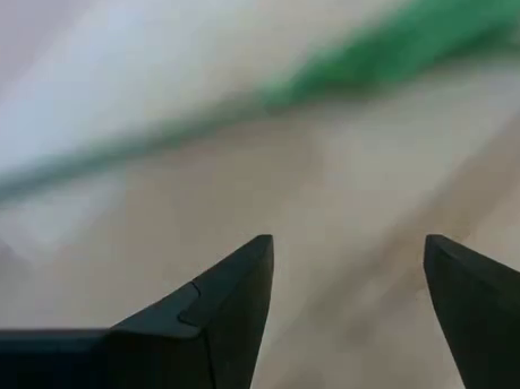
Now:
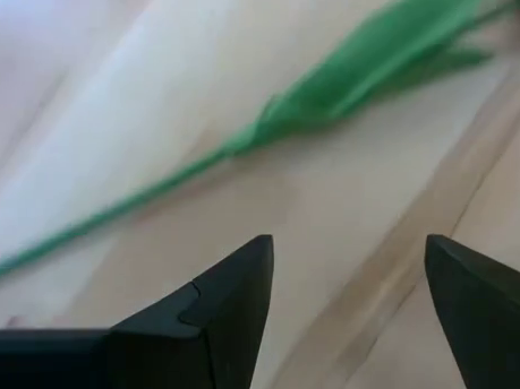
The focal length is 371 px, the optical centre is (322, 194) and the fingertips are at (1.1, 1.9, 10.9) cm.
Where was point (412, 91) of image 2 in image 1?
[461, 69]
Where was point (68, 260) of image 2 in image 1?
[58, 198]
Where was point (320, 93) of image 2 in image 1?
[368, 54]
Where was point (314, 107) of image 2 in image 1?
[357, 70]
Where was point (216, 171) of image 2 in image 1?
[241, 120]
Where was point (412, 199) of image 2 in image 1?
[440, 183]
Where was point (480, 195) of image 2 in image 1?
[508, 190]
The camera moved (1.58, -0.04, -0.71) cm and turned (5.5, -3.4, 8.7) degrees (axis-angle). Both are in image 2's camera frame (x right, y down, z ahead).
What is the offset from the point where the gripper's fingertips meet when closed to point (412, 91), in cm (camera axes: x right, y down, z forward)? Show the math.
In image 1: (461, 69)
Lens distortion: small
Without the rotation = (461, 69) rotated by (-5.5, 3.4, -8.7) degrees = (464, 84)
Shift in x = 464 − 412 = 52 px
Pixels from centre = 464 − 322 = 142 px
Depth = (focal length × move right − pixels from centre × move ahead) ÷ shift = (371 × 1.58 − 142 × (-0.71)) ÷ 52 = (586.18 − (-100.82)) ÷ 52 = 687 ÷ 52 = 13.2 cm
Right of the camera = (x − centre x) × depth ÷ focal length = (412 − 322) × 13.2 ÷ 371 = 3.2 cm
Down from the camera = (y − centre y) × depth ÷ focal length = (91 − 194) × 13.2 ÷ 371 = -3.7 cm
From the fingertips = (right, down, depth) − fingertips = (3.2, -3.7, 13.2) − (1.1, 1.9, 10.9) = (2.1, -5.6, 2.3) cm
Between the fingers? no
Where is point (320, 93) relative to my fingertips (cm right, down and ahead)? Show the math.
In image 1: (368, 54)
Lens distortion: small
Without the rotation = (368, 54) rotated by (-5.5, 3.4, -8.7) degrees = (370, 86)
Shift in x = 370 − 320 = 50 px
Pixels from centre = 370 − 322 = 48 px
Depth = (focal length × move right − pixels from centre × move ahead) ÷ shift = (371 × 1.58 − 48 × (-0.71)) ÷ 50 = (586.18 − (-34.08)) ÷ 50 = 620.26 ÷ 50 = 12.4 cm
Right of the camera = (x − centre x) × depth ÷ focal length = (320 − 322) × 12.4 ÷ 371 = -0.1 cm
Down from the camera = (y − centre y) × depth ÷ focal length = (93 − 194) × 12.4 ÷ 371 = -3.4 cm
From the fingertips = (right, down, depth) − fingertips = (-0.1, -3.4, 12.4) − (1.1, 1.9, 10.9) = (-1.2, -5.3, 1.5) cm
Between the fingers? no
